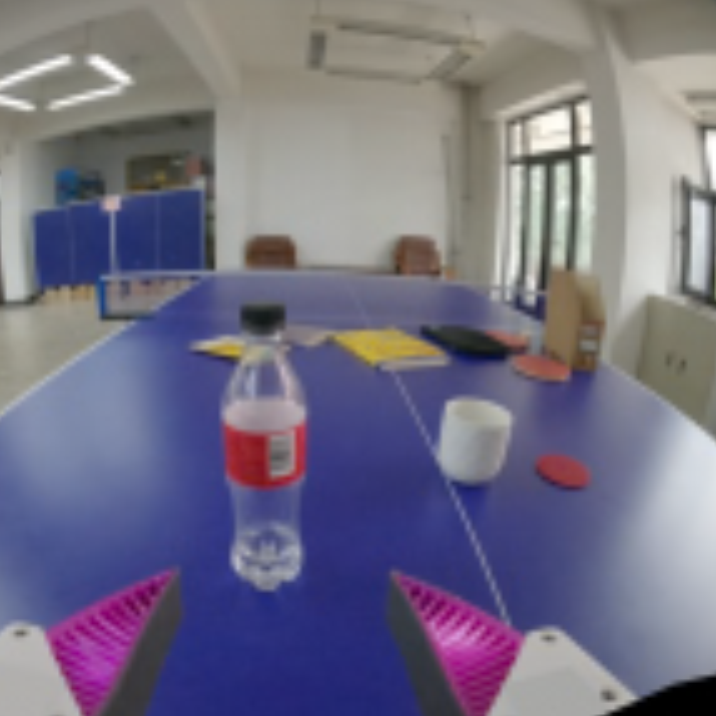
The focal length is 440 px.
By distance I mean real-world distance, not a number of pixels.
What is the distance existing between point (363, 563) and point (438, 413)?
39.7cm

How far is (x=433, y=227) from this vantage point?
6711mm

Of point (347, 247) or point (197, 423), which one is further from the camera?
point (347, 247)

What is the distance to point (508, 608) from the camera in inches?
12.99

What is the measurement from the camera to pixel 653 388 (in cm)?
299.2

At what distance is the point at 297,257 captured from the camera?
6591 mm

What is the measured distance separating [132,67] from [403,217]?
15.513 ft

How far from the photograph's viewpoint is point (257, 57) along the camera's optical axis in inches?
197.22

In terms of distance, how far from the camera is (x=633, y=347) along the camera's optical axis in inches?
123.96

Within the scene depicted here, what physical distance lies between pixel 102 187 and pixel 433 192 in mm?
6663

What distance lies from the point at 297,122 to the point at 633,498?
6.719 m

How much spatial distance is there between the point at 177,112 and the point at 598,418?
735.6 centimetres

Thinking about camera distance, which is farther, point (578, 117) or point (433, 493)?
point (578, 117)

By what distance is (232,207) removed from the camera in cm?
592.2

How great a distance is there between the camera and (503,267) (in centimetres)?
627.8

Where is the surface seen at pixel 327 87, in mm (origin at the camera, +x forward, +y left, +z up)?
(5799, 270, 4200)

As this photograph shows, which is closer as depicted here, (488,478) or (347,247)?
(488,478)

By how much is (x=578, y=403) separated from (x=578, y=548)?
0.514m

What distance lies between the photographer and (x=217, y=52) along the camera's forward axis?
3716 millimetres

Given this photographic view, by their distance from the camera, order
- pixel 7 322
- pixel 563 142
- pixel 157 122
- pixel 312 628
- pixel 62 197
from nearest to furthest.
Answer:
1. pixel 312 628
2. pixel 563 142
3. pixel 7 322
4. pixel 62 197
5. pixel 157 122

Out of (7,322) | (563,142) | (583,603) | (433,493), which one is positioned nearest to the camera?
(583,603)

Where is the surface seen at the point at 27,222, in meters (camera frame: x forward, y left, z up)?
(5.905, 5.695, 2.692)

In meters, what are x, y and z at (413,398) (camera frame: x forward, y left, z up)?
(0.798, -0.102, -0.071)
